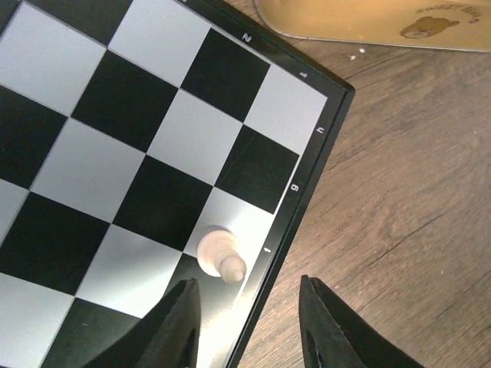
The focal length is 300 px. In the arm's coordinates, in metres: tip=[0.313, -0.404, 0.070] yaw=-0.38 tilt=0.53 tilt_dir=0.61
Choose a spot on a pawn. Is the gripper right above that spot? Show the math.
Pawn: at (219, 258)
Where the gripper would land: (240, 284)
Offset right in the picture ≈ -0.005 m
Offset up in the picture ≈ 0.007 m
Picture right, in the arm's axes = (cos(yaw), sin(yaw)) = (cos(-0.38), sin(-0.38)) = (0.929, -0.371)
Picture up, in the arm's axes = (-sin(yaw), cos(yaw)) = (0.371, 0.929)
Move = offset right × picture right + offset up × picture up = -0.005 × (0.929, -0.371) + 0.007 × (0.371, 0.929) = (-0.002, 0.008) m
Target = tip + move = (0.313, -0.404) + (-0.002, 0.008) = (0.311, -0.396) m
Length of the move = √((-0.002)² + 0.008²) = 0.008 m
Lined up (within 0.02 m)? 0.008 < 0.02, so yes
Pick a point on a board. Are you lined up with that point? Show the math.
Board: at (163, 123)
Where the gripper would land: (240, 284)
Offset right in the picture ≈ -0.026 m
Offset up in the picture ≈ 0.062 m
Picture right, in the arm's axes = (cos(yaw), sin(yaw)) = (cos(-0.38), sin(-0.38)) = (0.929, -0.371)
Picture up, in the arm's axes = (-sin(yaw), cos(yaw)) = (0.371, 0.929)
Move = offset right × picture right + offset up × picture up = -0.026 × (0.929, -0.371) + 0.062 × (0.371, 0.929) = (-0.001, 0.067) m
Target = tip + move = (0.313, -0.404) + (-0.001, 0.067) = (0.312, -0.337) m
Length of the move = √((-0.001)² + 0.067²) = 0.067 m
Lined up (within 0.02 m)? 0.067 ≥ 0.02, so no
